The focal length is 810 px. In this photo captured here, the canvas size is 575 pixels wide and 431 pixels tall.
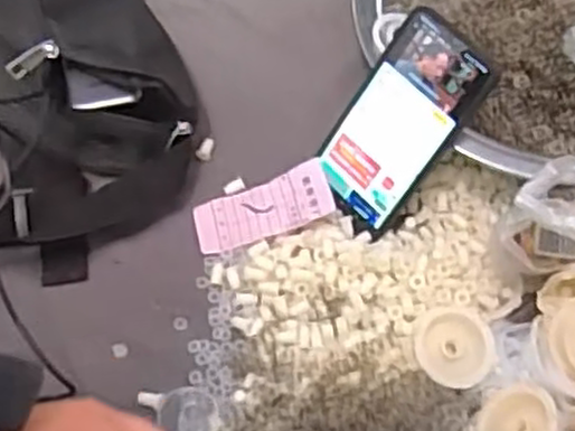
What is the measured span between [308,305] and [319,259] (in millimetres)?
34

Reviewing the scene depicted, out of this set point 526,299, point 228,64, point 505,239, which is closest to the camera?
point 505,239

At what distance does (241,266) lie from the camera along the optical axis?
1.908 ft

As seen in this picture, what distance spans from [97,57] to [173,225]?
132 millimetres

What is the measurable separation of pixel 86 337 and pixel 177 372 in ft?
0.217

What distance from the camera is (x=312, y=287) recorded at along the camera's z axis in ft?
1.885

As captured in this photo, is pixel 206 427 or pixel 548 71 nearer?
pixel 206 427

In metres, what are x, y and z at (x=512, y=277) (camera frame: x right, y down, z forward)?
(0.161, 0.044, 0.569)

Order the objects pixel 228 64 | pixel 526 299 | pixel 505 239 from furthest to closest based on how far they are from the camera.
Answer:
1. pixel 228 64
2. pixel 526 299
3. pixel 505 239

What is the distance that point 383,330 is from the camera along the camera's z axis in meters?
0.558

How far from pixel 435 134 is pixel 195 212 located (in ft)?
0.618

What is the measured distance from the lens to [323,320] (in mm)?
566

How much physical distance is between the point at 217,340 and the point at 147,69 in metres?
0.196

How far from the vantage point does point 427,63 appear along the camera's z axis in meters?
0.546

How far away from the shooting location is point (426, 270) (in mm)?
569

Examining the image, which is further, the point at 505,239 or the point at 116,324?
the point at 116,324

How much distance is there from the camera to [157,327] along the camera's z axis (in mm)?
579

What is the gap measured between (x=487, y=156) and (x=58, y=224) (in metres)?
0.303

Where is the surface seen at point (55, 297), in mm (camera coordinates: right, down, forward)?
(-162, 57, 593)

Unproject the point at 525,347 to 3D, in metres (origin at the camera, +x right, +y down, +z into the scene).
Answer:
(0.161, 0.090, 0.541)

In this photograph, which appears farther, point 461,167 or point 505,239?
point 461,167

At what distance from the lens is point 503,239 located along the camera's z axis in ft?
1.691

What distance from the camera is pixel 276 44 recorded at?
694 millimetres
